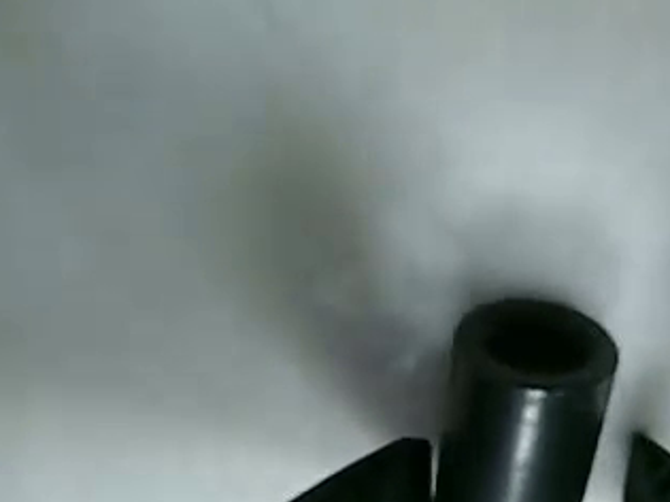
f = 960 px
Q: Let me know the depth of the surface at (662, 417).
A. 9.8 in B. 5.8 in
A: B
Q: Distance of the surface at (426, 398) from the lens?
A. 12.9 in B. 6.1 in
A: B
Q: Based on this photo, what's the distance between the surface at (496, 422) and the surface at (307, 477)?
A. 5.1 in B. 3.4 in C. 2.3 in D. 7.6 in
A: C
Q: Identify the one closer to the camera: the surface at (254, 464) or the surface at (496, 422).
A. the surface at (496, 422) B. the surface at (254, 464)
A: A
Q: Taking depth into account, what's the distance between the surface at (668, 67) and the surface at (562, 181)?
A. 0.2 in B. 0.4 in C. 1.7 in D. 0.8 in
A: D
